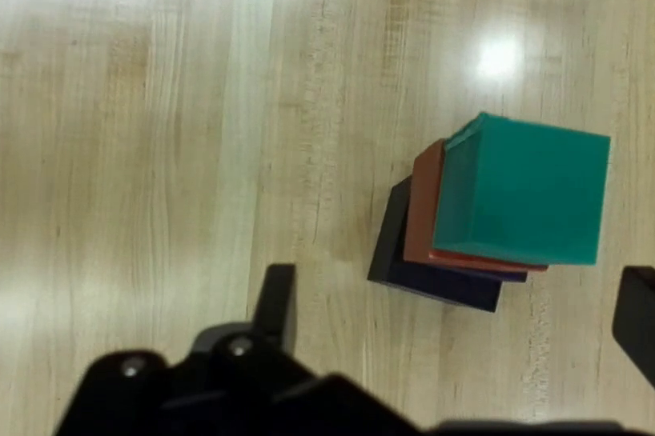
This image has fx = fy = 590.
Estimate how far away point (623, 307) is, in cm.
15.7
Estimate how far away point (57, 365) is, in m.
0.371
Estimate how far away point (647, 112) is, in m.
0.434
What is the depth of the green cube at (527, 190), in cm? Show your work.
Actual size ≈ 5.7 cm
Opposite edges: (442, 180), (603, 200)
Size in the image = sqrt((603 - 442)^2 + (200 - 180)^2) = 162 px
Depth = focal length * actual size / size in the image = 590 * 5.7 / 162 = 20.8 cm
